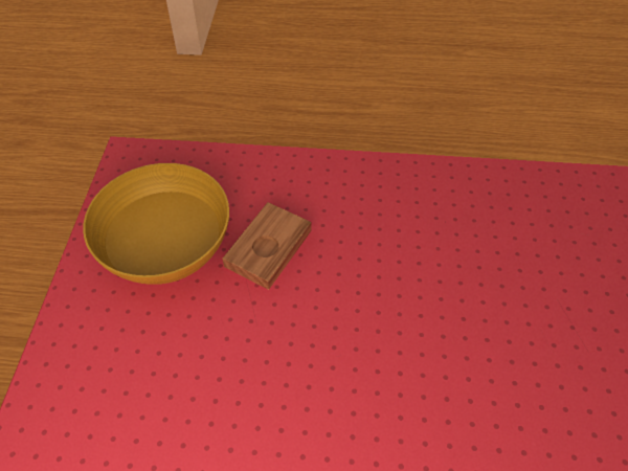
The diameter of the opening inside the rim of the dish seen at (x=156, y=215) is 0.14 m.
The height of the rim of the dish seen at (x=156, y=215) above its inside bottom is 0.03 m.
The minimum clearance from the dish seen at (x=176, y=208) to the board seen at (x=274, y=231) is 0.01 m.
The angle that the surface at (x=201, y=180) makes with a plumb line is 17 deg.
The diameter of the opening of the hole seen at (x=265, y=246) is 0.03 m.
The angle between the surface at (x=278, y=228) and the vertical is 90 deg.
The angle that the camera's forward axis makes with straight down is 36 deg.
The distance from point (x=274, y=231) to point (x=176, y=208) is 0.12 m.
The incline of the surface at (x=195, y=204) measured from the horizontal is 1 deg.
